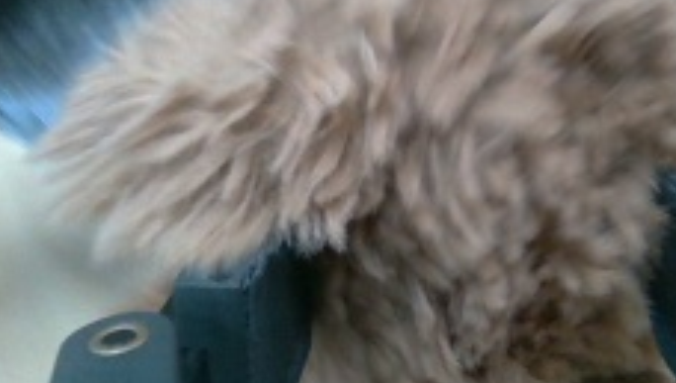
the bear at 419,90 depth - 8.3 cm
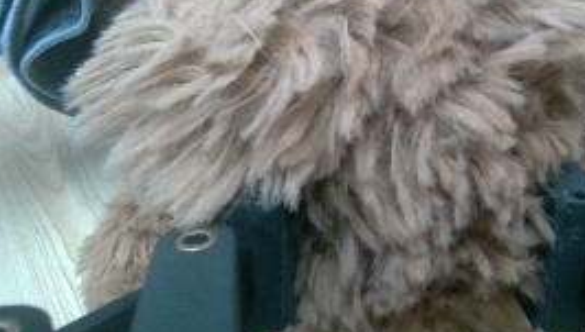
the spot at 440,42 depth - 7.0 cm
